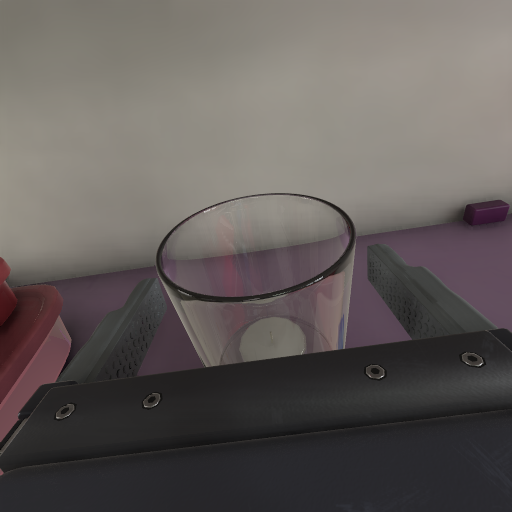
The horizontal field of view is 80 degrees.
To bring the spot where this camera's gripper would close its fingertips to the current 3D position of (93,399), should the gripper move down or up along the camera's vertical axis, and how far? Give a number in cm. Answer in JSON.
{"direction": "down", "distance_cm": 2.2}

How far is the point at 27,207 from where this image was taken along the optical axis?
0.833 ft

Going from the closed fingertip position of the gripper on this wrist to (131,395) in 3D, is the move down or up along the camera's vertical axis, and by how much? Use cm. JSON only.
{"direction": "down", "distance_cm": 2.1}

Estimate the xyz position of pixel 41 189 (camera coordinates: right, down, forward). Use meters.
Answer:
(-0.174, -0.054, 0.246)

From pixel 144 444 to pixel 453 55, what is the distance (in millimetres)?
273

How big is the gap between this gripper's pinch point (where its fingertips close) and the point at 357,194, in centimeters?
14.1

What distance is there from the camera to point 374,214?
0.269 metres

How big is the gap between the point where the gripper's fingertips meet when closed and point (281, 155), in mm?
118

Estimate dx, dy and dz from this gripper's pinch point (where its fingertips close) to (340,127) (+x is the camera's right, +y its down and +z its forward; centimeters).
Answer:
(6.0, -10.8, 6.4)

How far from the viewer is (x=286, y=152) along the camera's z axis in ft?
0.775

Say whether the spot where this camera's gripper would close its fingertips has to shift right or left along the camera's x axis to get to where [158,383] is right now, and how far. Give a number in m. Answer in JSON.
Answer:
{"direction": "left", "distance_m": 0.027}

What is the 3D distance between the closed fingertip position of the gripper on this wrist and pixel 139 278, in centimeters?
15.6

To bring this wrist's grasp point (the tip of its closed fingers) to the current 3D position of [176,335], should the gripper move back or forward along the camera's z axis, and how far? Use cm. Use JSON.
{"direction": "forward", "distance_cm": 4.6}

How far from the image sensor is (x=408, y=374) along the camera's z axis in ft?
0.211

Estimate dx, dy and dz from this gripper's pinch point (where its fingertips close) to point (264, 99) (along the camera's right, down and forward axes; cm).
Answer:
(0.2, -12.3, 5.2)

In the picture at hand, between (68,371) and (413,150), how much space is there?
0.262m

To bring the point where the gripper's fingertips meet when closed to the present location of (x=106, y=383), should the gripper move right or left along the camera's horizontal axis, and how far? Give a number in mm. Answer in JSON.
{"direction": "left", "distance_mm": 41}

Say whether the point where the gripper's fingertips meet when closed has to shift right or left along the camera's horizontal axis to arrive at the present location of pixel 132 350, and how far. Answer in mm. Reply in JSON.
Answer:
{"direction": "left", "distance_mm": 54}

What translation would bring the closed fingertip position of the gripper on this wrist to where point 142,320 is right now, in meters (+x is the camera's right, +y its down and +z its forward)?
(-0.055, 0.017, -0.027)
